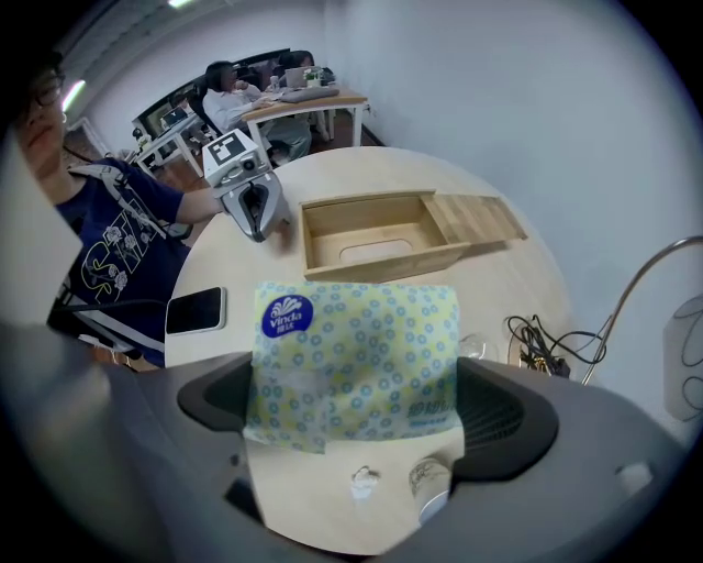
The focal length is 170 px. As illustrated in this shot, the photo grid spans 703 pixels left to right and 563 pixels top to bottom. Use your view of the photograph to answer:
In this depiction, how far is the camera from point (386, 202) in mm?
255

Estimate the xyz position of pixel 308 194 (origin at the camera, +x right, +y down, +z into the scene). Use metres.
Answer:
(-0.108, -0.190, 0.349)

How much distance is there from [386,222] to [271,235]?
22.3 cm

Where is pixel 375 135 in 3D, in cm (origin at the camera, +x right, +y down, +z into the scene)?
(24.9, -178.3, 171.7)

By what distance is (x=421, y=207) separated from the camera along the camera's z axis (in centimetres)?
27.4

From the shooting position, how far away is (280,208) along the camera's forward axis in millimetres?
225

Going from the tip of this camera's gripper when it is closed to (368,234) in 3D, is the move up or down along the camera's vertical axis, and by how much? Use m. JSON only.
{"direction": "up", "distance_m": 0.131}

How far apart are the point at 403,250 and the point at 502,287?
225mm

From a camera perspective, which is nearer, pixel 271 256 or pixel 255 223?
pixel 255 223

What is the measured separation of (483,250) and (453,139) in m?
1.135

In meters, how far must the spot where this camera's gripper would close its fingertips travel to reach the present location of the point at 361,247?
0.214

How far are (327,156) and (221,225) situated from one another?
1.123 ft

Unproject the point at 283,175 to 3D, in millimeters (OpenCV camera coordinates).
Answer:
(-189, -268, 378)

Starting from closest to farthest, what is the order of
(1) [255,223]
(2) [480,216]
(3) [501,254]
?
(1) [255,223]
(2) [480,216]
(3) [501,254]

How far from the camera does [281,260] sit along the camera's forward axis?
279 mm

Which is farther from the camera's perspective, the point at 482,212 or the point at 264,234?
the point at 482,212

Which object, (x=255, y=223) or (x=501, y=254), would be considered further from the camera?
(x=501, y=254)

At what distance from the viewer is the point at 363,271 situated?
206 mm

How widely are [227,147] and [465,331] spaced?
486 mm

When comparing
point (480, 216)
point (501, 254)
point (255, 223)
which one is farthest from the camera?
point (501, 254)

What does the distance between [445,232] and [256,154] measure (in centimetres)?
31.4

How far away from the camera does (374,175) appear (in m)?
0.385

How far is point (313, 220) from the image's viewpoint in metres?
0.255

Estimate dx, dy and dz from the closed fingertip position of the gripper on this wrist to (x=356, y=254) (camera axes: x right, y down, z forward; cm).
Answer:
(0.9, -9.2, 18.1)

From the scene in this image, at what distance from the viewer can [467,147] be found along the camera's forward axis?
79.7 centimetres

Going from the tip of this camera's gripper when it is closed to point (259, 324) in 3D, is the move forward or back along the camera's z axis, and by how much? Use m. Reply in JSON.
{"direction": "back", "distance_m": 0.039}

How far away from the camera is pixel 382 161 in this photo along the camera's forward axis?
41.7 cm
